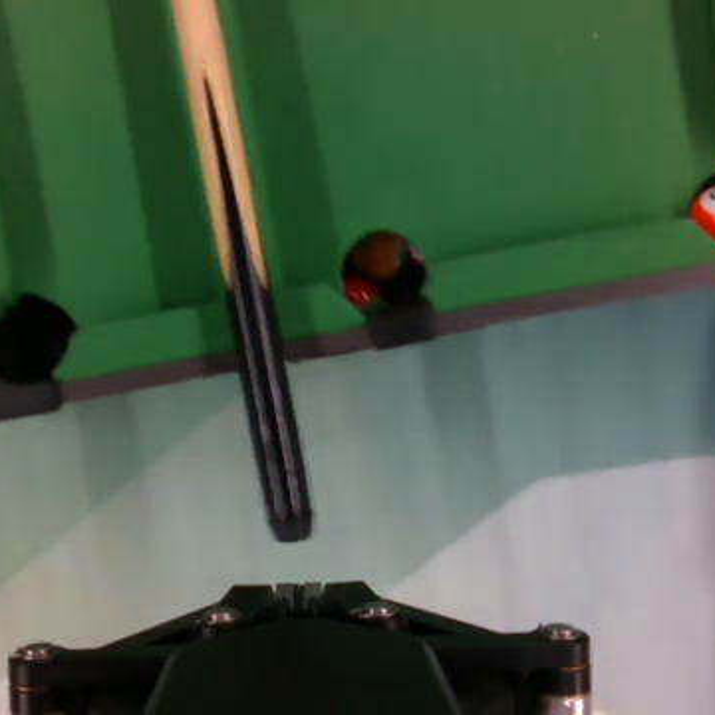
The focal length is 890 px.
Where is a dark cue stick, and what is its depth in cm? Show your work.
Pixel: (265, 376)
Endpoints: (210, 87), (295, 540)
Size in pixels = √((295 - 210)² + (540 - 87)²) = 461 px
Actual size ≈ 17.2 cm
Distance = focal length · actual size / size in pixels = 890 · 17.2 / 461 = 33.2 cm
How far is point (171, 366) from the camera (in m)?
0.349
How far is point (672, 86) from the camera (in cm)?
36.7
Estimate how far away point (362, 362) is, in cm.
42.4
